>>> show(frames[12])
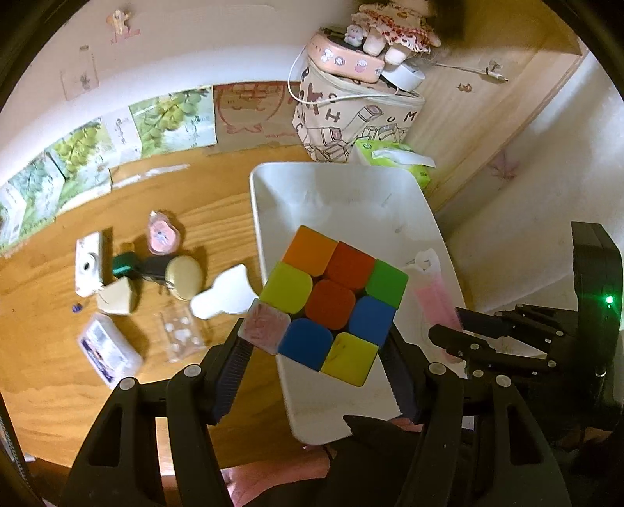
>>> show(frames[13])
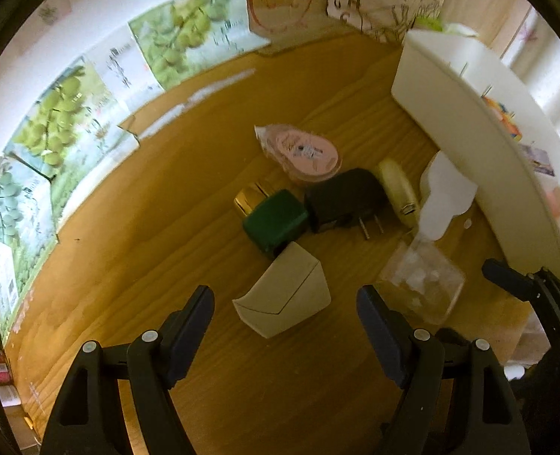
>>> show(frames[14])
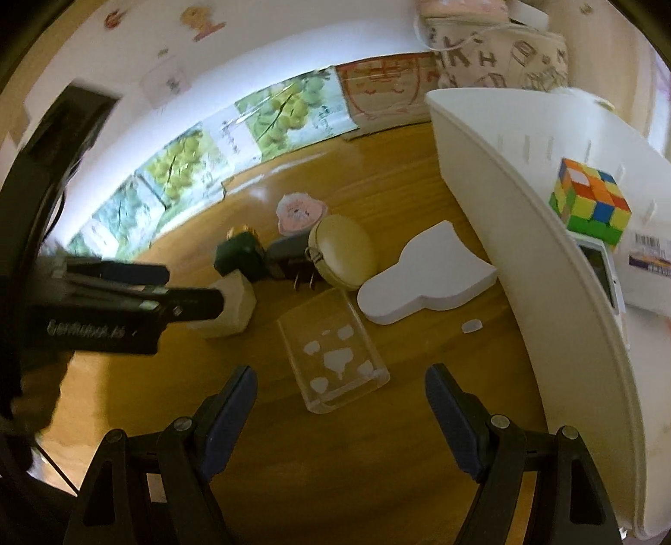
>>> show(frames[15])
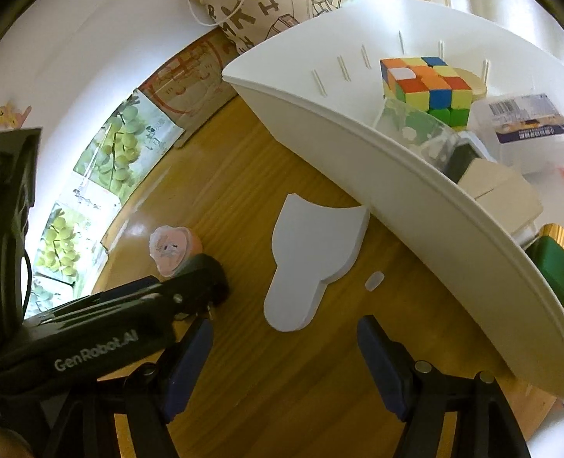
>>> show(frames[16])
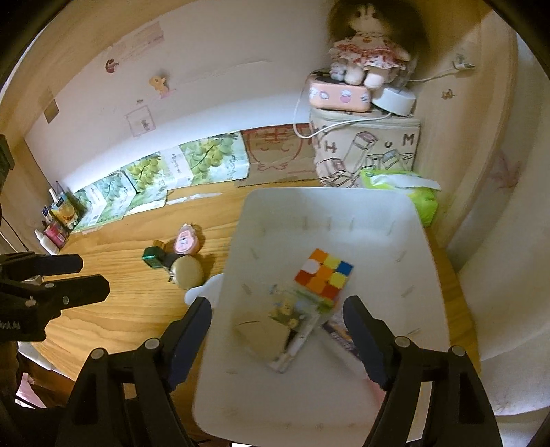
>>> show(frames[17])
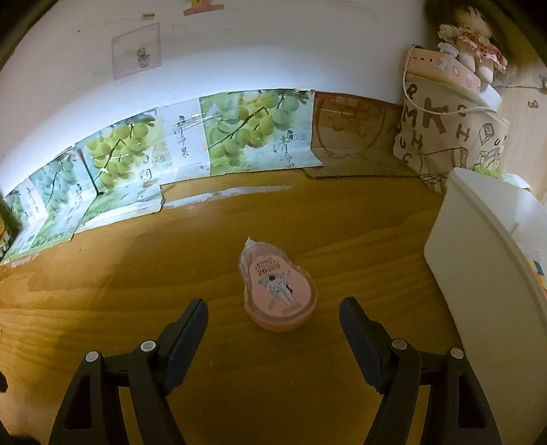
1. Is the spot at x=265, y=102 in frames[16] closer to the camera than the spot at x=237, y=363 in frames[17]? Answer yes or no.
No.
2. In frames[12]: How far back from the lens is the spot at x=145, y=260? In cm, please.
About 25.6 cm.
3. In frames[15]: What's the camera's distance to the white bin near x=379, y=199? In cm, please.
About 11.6 cm.
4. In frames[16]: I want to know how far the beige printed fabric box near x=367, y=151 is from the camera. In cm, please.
About 32.0 cm.
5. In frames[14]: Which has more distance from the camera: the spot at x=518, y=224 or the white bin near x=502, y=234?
The white bin near x=502, y=234.
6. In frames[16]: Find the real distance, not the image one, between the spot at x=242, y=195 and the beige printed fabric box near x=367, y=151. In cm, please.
About 26.7 cm.
